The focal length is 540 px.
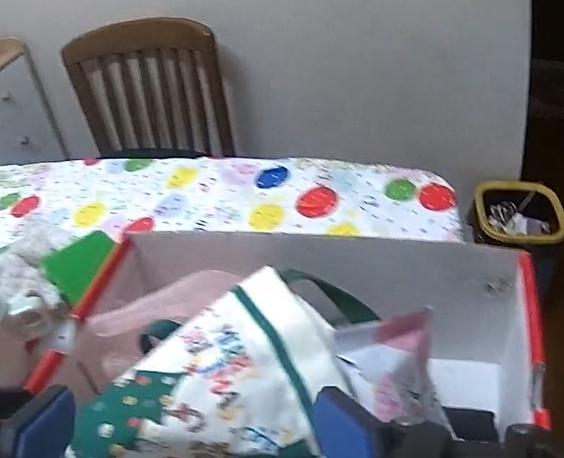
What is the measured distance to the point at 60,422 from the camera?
0.117 metres

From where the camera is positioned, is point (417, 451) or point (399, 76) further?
point (399, 76)

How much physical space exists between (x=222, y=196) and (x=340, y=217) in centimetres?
13.2

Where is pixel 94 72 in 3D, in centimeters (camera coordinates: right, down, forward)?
(-46.9, -41.0, 128.0)

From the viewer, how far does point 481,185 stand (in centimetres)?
127.8

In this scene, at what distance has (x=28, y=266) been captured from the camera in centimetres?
44.9

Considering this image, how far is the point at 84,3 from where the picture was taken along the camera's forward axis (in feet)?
3.872

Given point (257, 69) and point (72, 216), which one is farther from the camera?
point (257, 69)

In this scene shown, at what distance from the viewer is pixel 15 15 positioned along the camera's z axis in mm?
1209

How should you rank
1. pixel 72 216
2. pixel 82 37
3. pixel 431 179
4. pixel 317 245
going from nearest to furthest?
1. pixel 317 245
2. pixel 431 179
3. pixel 72 216
4. pixel 82 37

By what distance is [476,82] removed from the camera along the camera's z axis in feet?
3.833

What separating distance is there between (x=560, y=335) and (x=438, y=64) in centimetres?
72.7

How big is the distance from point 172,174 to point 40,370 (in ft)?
1.252

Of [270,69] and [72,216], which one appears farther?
[270,69]

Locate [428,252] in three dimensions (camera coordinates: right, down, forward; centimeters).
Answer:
(9.0, 1.3, 32.0)

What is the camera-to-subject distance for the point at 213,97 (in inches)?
46.36

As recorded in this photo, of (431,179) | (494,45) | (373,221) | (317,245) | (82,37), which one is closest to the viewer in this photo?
(317,245)

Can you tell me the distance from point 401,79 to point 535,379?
1063 mm

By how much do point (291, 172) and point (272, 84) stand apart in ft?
2.390

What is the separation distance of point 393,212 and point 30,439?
0.448 meters

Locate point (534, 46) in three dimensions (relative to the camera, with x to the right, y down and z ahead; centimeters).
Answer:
(132.2, -94.2, 244.4)

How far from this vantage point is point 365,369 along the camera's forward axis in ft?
0.773

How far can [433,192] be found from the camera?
532mm
